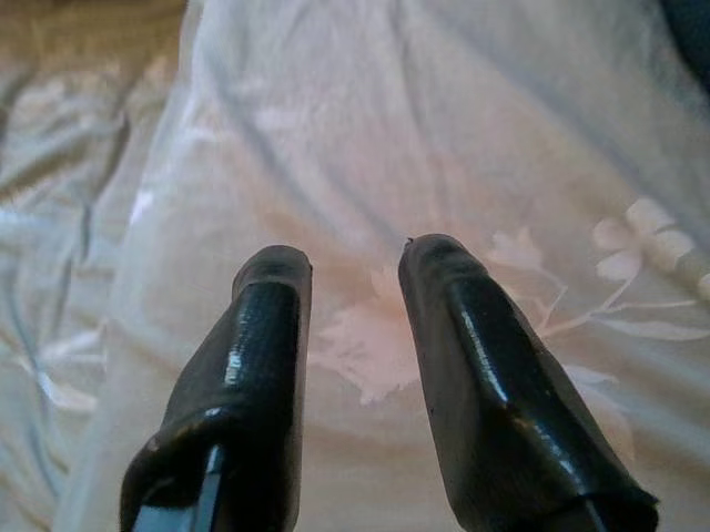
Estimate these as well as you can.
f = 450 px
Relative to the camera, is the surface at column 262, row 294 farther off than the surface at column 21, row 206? No.
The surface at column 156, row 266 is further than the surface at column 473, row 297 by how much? 188 mm.
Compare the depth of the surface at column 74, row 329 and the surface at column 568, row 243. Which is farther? The surface at column 74, row 329.
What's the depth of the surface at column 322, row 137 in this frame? 272 mm.
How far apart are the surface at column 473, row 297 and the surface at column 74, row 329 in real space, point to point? 382 mm.
